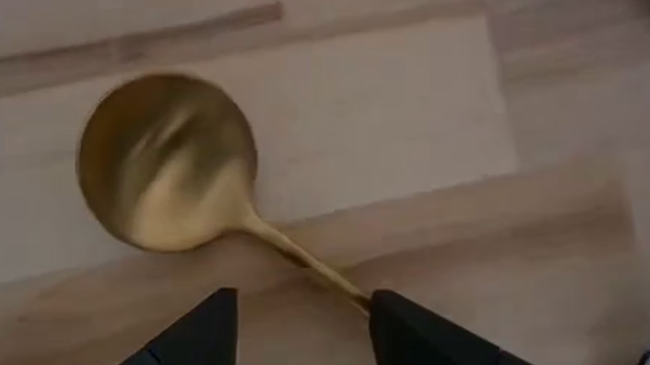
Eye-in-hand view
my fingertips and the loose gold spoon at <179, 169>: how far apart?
The fingertips are 4.4 centimetres from the loose gold spoon at <179, 169>.

